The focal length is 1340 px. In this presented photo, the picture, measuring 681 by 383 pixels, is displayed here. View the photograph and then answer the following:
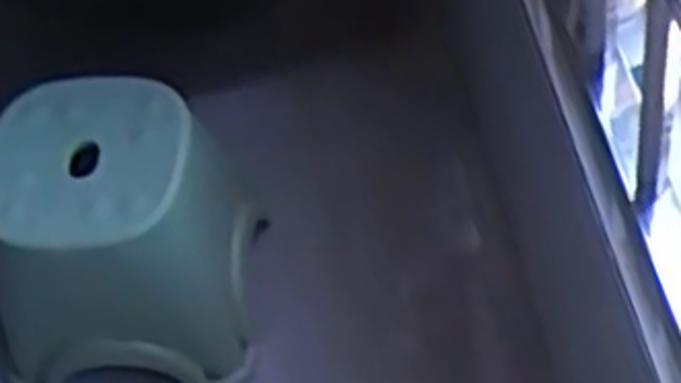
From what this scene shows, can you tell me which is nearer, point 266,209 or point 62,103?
point 62,103

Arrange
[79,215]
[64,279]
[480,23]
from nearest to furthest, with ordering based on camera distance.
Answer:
[79,215], [64,279], [480,23]

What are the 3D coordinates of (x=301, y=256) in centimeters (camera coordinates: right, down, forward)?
(-5.3, 8.9, 185.1)

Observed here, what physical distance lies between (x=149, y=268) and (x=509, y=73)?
596mm

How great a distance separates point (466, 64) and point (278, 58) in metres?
0.26

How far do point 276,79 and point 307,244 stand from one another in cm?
23.7

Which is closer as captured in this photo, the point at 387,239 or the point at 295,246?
the point at 295,246

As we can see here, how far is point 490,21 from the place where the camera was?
1.77m

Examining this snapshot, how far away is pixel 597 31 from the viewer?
1.09 metres

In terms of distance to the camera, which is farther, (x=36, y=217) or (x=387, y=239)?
(x=387, y=239)

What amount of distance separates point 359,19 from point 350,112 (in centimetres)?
17.1

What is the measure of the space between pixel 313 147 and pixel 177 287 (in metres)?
0.42

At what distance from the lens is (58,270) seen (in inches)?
62.00

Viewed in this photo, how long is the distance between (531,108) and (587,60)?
79.1 centimetres

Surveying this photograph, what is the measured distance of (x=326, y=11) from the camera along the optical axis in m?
1.74

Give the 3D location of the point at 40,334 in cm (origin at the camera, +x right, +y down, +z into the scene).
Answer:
(-34.2, 16.3, 157.3)

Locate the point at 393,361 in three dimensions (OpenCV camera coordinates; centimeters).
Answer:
(8.5, 26.6, 211.4)

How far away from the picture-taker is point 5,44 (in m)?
1.77

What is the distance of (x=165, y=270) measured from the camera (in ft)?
5.12

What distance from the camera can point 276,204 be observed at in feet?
5.79

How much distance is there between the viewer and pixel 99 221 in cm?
139.0

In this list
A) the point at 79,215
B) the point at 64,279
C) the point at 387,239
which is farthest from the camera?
the point at 387,239

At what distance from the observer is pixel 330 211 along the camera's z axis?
1989 mm
